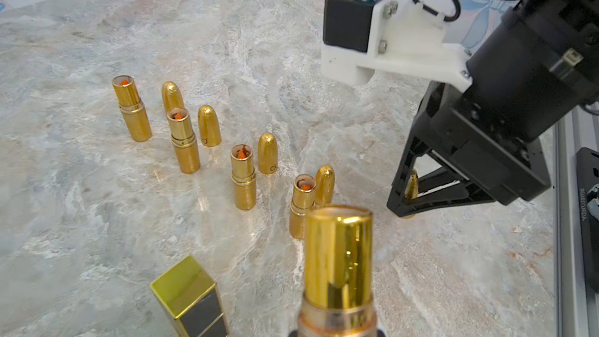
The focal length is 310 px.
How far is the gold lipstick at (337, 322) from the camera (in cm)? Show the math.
True size ≈ 1.7 cm
Endpoints: (298, 322), (376, 322)
Size in the image = 376 - 298 = 78 px
Depth = focal length × true size / size in the image = 310 × 1.7 / 78 = 6.8 cm
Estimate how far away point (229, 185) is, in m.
0.293
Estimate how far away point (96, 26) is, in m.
0.425
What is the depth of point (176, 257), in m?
0.241
